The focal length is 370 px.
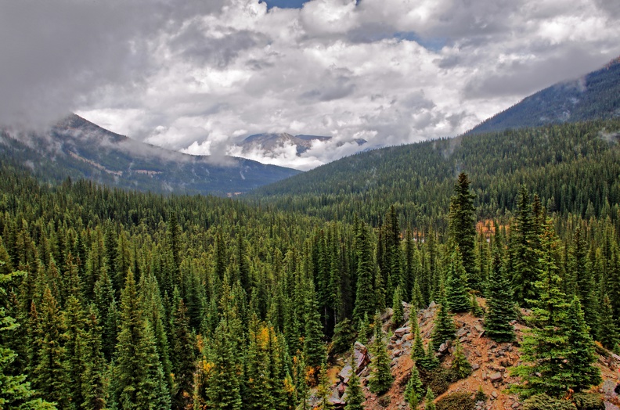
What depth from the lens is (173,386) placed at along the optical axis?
1977 inches

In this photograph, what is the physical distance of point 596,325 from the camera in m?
46.6

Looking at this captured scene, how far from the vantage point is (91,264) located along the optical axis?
7394 centimetres

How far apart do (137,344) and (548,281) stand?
36.5 metres

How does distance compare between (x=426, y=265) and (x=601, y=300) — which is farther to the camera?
(x=426, y=265)

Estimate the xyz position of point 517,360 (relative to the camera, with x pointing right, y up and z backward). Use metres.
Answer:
(14.48, -10.83, -25.72)

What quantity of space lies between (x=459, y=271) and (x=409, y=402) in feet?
43.5

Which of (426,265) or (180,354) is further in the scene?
(426,265)

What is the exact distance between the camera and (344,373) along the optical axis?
4191cm

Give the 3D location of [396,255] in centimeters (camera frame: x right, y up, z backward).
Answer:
(1513, -883, -6456)

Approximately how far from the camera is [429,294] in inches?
2501

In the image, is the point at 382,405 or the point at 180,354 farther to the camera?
the point at 180,354

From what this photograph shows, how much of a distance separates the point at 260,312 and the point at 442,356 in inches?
2053

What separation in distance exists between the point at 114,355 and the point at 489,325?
5091cm

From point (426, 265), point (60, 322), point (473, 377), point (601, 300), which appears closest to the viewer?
point (473, 377)

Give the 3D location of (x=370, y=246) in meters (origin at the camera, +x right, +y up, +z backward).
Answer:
(10.12, -6.98, -61.56)

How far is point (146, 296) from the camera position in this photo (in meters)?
65.8

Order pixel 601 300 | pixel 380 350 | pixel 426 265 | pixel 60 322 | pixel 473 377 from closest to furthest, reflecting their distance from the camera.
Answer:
pixel 473 377, pixel 380 350, pixel 60 322, pixel 601 300, pixel 426 265

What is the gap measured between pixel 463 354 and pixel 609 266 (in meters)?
46.6

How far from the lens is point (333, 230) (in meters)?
74.4

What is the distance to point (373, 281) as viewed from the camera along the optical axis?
63000 millimetres

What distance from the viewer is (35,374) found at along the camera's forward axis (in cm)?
4175

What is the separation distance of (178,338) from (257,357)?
1928cm
